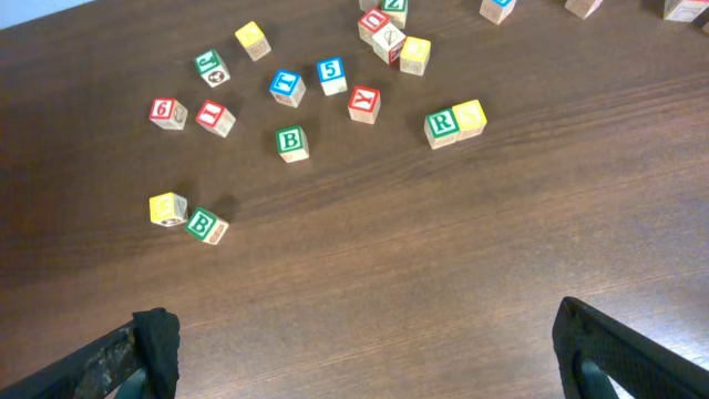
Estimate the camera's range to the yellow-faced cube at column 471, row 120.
15.6 inches
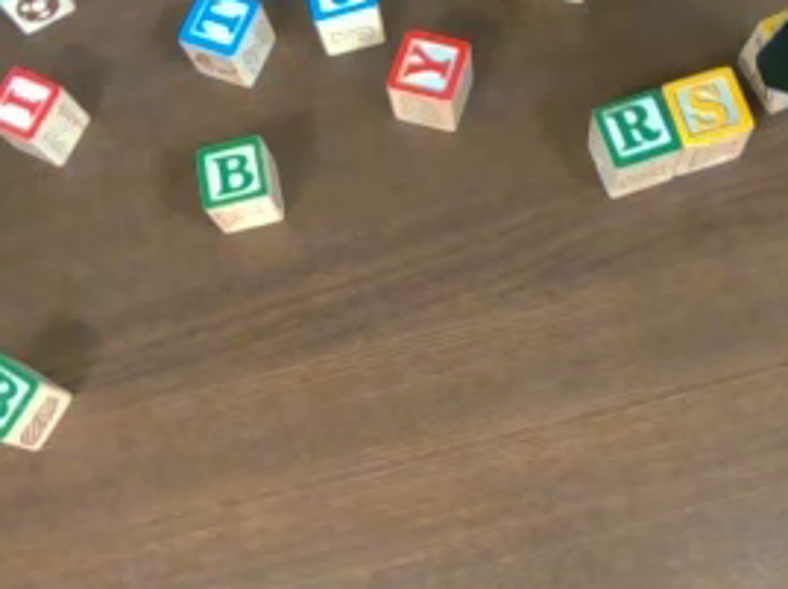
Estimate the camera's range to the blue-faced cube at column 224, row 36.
17.2 inches
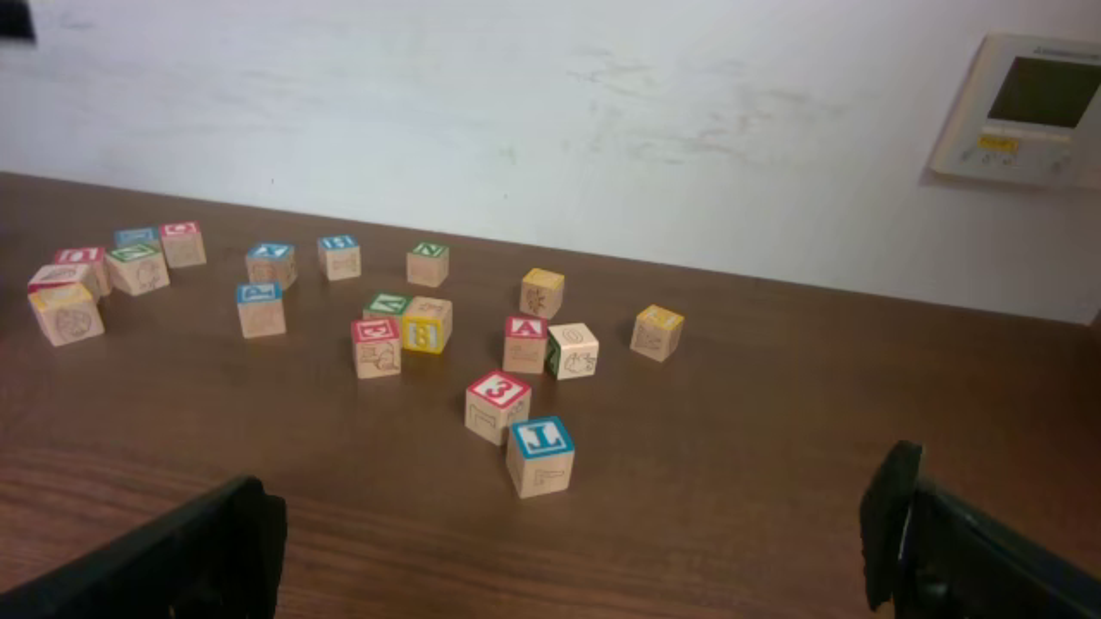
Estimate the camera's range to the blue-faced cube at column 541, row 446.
12.2 inches
